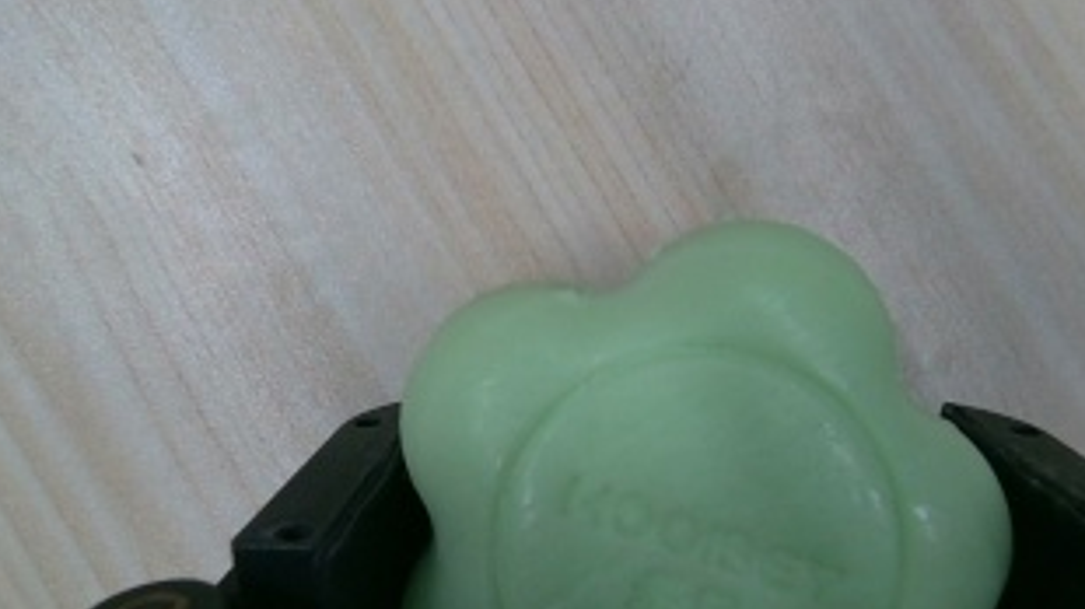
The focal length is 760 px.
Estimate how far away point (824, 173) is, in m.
0.104
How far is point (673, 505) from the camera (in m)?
0.065
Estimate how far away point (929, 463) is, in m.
0.069
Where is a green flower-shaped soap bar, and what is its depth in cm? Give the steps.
Location: (719, 554)
Opposite edges: (435, 518), (1006, 518)
Size in the image = 1006 - 435 = 571 px
Real size: about 5.3 cm
Depth = focal length * real size / size in the image = 760 * 5.3 / 571 = 7.1 cm
